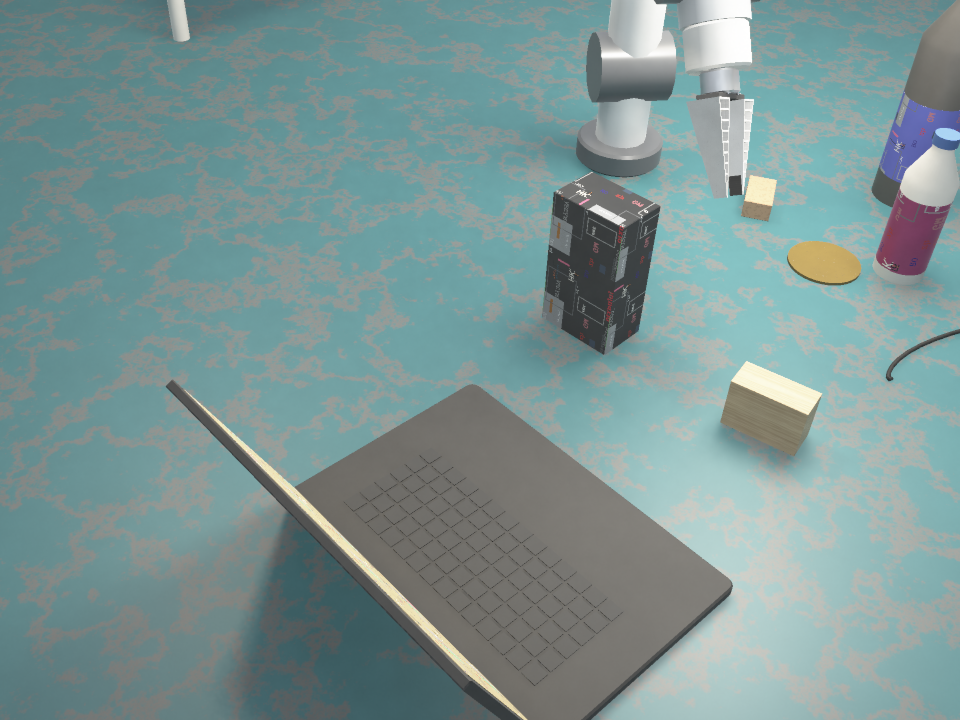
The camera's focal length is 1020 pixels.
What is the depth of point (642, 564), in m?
0.941
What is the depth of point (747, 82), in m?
1.729
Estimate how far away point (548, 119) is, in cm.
160.6
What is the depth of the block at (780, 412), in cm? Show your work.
Real size ≈ 8.9 cm
Opposite edges: (728, 390), (810, 425)
Apparent size = √((810 - 728)² + (425 - 390)²) = 89 px
Depth = focal length × real size / apparent size = 1020 × 8.9 / 89 = 102.0 cm
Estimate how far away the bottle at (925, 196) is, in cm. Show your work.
Real size ≈ 20.2 cm
Opposite edges: (894, 282), (950, 129)
Apparent size = √((950 - 894)² + (282 - 129)²) = 163 px
Depth = focal length × real size / apparent size = 1020 × 20.2 / 163 = 126.4 cm
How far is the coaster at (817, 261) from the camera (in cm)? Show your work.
Real size ≈ 9.3 cm
Opposite edges: (787, 256), (860, 270)
Apparent size = √((860 - 787)² + (270 - 256)²) = 74 px
Depth = focal length × real size / apparent size = 1020 × 9.3 / 74 = 128.2 cm
